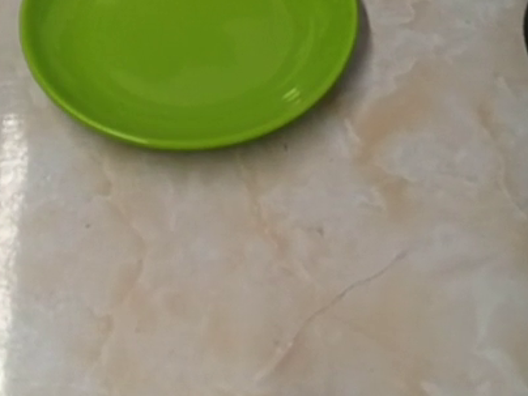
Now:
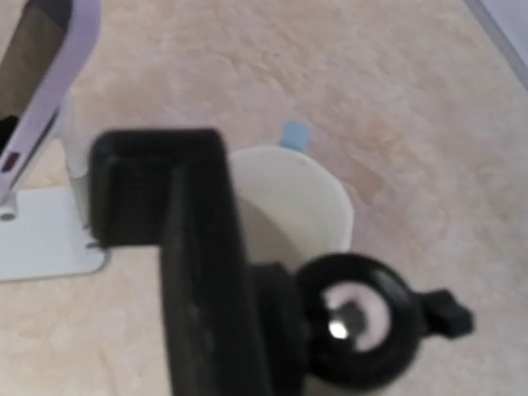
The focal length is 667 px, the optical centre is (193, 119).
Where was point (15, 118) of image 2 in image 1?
out of view
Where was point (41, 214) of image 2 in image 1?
out of view
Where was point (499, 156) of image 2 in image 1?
out of view
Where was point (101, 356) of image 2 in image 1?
out of view
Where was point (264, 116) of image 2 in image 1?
out of view
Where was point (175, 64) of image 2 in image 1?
out of view
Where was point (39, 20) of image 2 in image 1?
out of view
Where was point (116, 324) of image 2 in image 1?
out of view
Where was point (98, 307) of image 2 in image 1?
out of view
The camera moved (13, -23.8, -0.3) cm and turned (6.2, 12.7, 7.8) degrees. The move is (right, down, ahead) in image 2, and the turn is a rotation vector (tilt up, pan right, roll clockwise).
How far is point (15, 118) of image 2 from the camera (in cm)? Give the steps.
Same point in image 1: out of view, so can't triangulate
Depth by eye ≈ 30.1 cm
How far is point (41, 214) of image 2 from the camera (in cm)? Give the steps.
Same point in image 1: out of view, so can't triangulate
Depth by eye ≈ 44.1 cm
